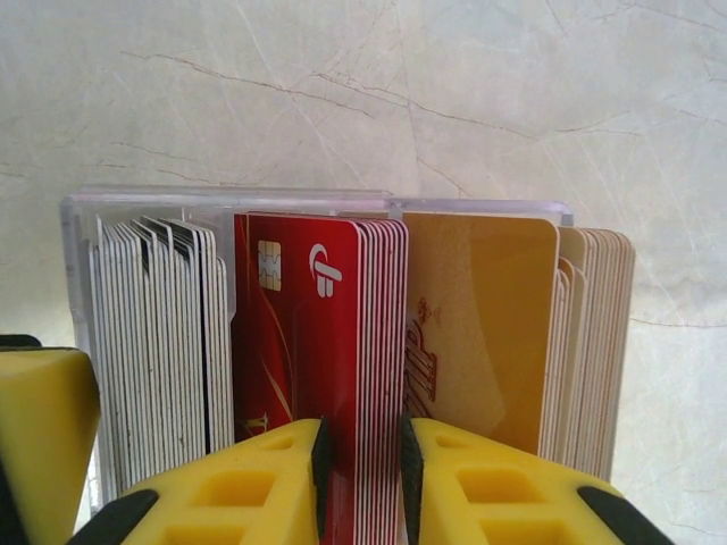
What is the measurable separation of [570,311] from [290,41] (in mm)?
110

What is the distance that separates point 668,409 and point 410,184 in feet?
0.454

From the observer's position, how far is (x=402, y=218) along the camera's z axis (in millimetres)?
96

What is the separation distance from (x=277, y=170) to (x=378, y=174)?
32mm

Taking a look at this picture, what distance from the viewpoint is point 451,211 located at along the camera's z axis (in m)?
0.146

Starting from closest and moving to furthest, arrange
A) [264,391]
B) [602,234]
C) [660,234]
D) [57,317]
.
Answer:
[602,234] → [264,391] → [57,317] → [660,234]

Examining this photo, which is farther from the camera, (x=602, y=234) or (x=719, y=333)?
(x=719, y=333)

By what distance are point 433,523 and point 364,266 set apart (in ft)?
0.140

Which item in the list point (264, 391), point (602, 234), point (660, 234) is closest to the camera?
point (602, 234)

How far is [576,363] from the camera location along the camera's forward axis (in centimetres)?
7.5

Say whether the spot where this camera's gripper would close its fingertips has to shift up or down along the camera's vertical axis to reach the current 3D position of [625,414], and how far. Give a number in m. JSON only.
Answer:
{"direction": "down", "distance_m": 0.020}

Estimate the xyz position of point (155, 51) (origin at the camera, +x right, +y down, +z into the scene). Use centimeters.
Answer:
(-5.8, -6.4, 12.7)

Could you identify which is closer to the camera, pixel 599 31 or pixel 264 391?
pixel 264 391

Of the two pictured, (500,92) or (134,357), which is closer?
(134,357)

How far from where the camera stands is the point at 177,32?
12.7 centimetres

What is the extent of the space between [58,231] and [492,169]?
136 mm

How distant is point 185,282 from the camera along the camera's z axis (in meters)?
0.084

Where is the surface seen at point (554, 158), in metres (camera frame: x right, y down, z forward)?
(0.067, -0.039, 0.151)

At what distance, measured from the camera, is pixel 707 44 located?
0.153m

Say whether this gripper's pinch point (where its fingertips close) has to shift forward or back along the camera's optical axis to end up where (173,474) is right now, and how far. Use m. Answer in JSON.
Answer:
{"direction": "back", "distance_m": 0.025}

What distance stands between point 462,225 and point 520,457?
0.139 ft

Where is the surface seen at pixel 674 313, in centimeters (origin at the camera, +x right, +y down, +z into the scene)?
(12.1, 1.5, 16.9)

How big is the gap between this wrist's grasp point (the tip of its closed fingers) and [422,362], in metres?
0.020

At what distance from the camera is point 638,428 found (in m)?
0.175

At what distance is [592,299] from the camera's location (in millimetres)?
74

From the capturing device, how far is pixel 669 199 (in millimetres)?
160

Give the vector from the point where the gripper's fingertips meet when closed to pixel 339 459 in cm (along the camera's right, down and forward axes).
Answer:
(-0.5, 0.2, -0.3)
